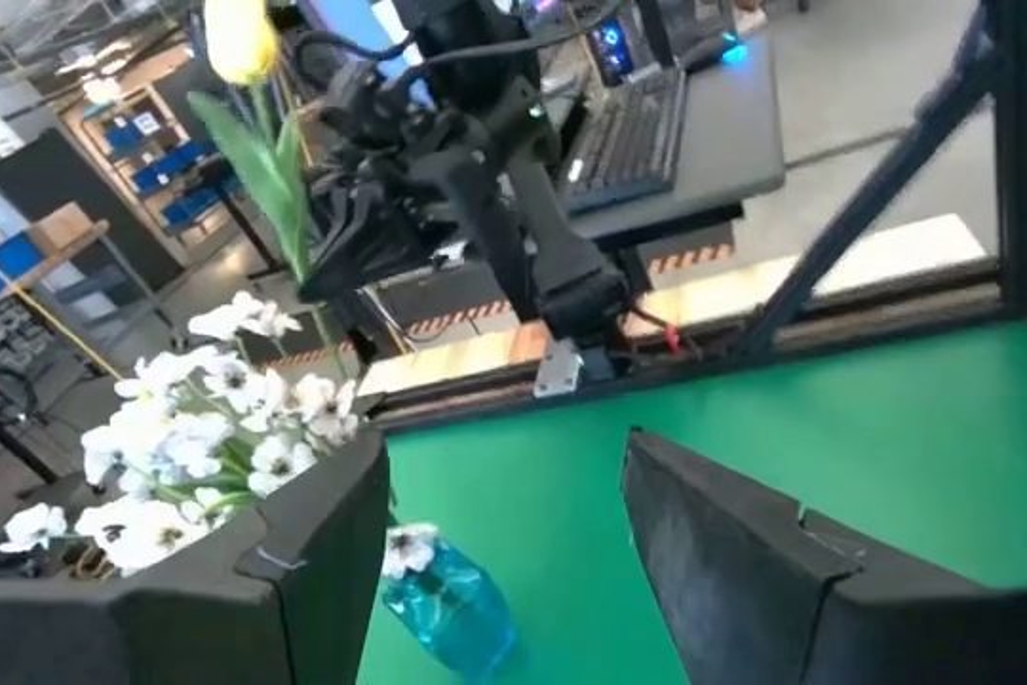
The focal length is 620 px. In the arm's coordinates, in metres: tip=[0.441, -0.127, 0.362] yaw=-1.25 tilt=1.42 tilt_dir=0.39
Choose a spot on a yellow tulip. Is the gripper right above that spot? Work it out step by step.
Yellow tulip: pixel (236, 39)
Spot straight below the gripper: below the image
Gap right in the image ≈ -0.097 m
Gap up in the image ≈ 0.285 m
Image right, in the arm's axes = (cos(yaw), sin(yaw)) = (cos(-1.25), sin(-1.25)) = (0.315, -0.949)
Image up, in the arm's axes = (-sin(yaw), cos(yaw)) = (0.949, 0.315)
Move = gap right × image right + gap up × image up = -0.097 × (0.315, -0.949) + 0.285 × (0.949, 0.315) = (0.240, 0.182) m
Target = tip + move = (0.441, -0.127) + (0.240, 0.182) = (0.681, 0.055) m
Length of the move = √(0.240² + 0.182²) = 0.301 m
Lined up (within 0.02 m)? 0.301 ≥ 0.02, so no
